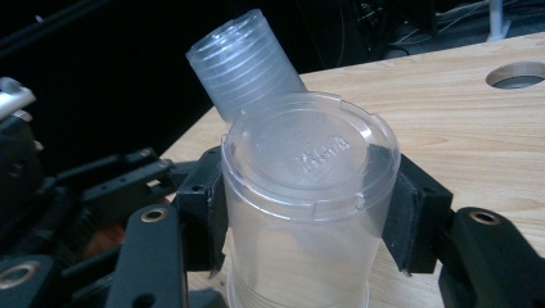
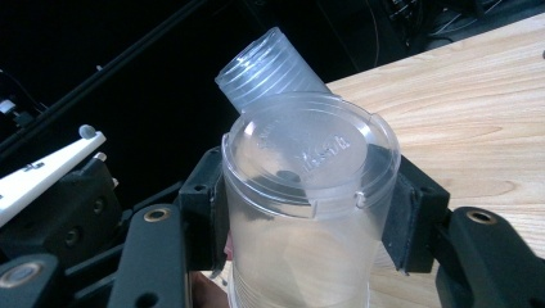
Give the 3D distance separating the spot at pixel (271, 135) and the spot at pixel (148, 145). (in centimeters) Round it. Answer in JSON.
{"value_cm": 105}

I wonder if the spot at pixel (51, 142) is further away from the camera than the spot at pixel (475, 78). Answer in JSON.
{"value": true}

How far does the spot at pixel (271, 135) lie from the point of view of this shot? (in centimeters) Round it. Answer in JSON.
{"value_cm": 8}

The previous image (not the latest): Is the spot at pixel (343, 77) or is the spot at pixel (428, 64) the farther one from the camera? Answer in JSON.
{"value": "spot at pixel (343, 77)"}

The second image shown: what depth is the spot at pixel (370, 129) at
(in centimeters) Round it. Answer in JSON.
{"value_cm": 8}

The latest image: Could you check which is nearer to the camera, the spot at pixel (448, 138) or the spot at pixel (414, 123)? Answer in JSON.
{"value": "spot at pixel (448, 138)"}

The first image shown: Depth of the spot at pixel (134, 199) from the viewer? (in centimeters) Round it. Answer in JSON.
{"value_cm": 15}

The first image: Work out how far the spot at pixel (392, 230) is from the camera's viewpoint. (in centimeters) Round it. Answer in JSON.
{"value_cm": 8}

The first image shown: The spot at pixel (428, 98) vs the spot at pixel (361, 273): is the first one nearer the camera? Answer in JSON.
{"value": false}

